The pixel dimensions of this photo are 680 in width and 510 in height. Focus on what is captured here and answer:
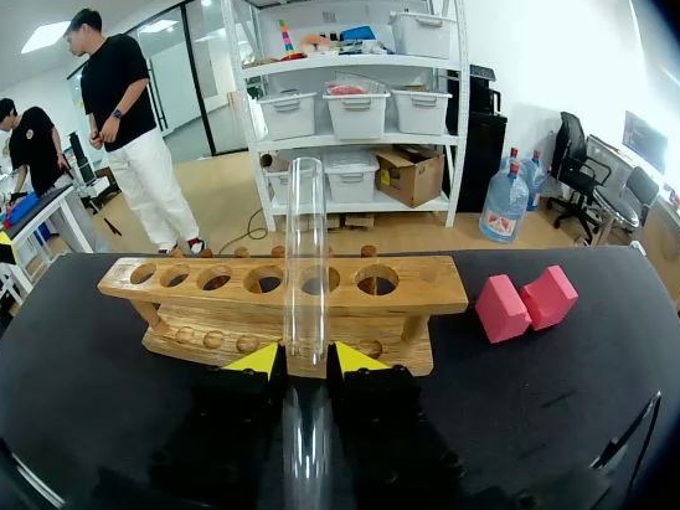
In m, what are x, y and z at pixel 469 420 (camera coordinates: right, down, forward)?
(0.093, 0.114, 0.139)

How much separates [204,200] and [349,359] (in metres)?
2.387

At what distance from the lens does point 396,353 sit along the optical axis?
0.173m

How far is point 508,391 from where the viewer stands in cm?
14.9

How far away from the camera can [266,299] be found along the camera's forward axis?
12.5 cm

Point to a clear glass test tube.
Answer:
(305, 247)

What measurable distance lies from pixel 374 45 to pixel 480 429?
1.442m

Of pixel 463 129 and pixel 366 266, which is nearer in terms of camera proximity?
pixel 366 266

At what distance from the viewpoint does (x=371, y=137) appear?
3.805ft

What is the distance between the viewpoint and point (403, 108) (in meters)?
1.114

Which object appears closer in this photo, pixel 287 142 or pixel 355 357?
pixel 355 357

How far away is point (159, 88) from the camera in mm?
2492

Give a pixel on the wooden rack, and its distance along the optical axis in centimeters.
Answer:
(181, 286), 13.2 centimeters

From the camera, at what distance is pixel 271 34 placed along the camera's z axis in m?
1.169

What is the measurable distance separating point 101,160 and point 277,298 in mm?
4846

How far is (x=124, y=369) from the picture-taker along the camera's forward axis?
0.163 meters

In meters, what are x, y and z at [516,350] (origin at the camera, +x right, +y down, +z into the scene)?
(0.151, 0.080, 0.174)

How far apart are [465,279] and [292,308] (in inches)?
7.93
